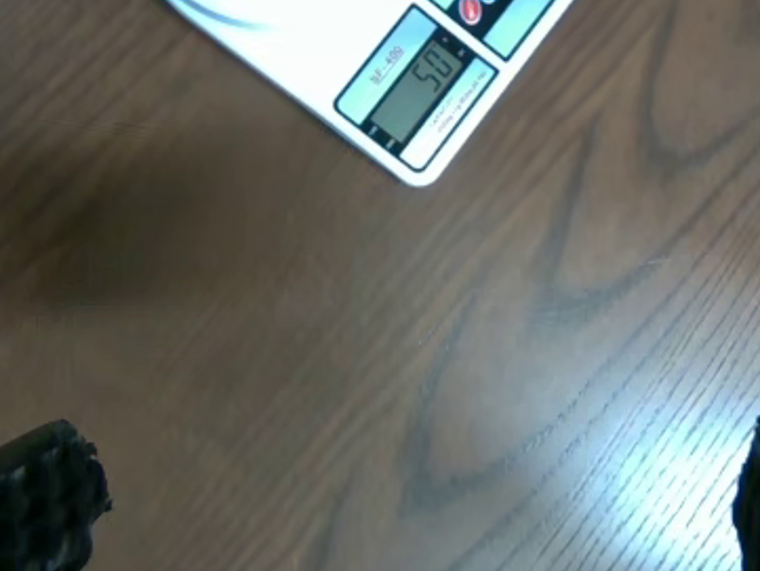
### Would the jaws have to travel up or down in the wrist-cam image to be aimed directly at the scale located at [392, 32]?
up

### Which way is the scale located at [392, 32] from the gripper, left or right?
left

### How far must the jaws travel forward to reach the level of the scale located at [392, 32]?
28.0 cm

